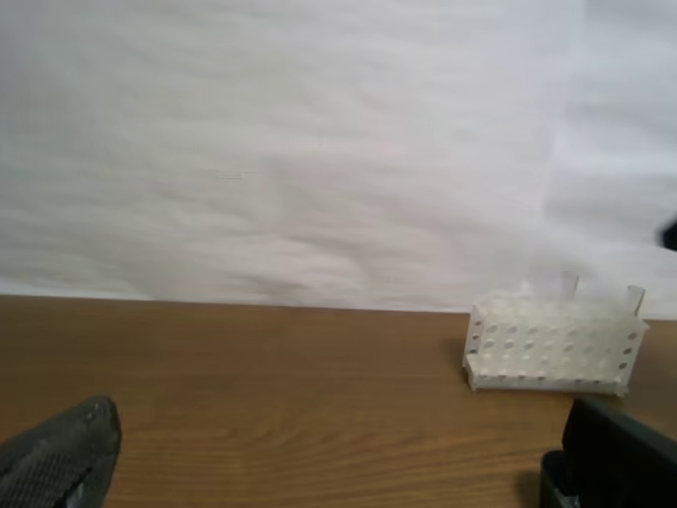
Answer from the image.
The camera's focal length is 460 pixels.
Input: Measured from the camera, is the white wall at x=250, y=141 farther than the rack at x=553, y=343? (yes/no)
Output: Yes
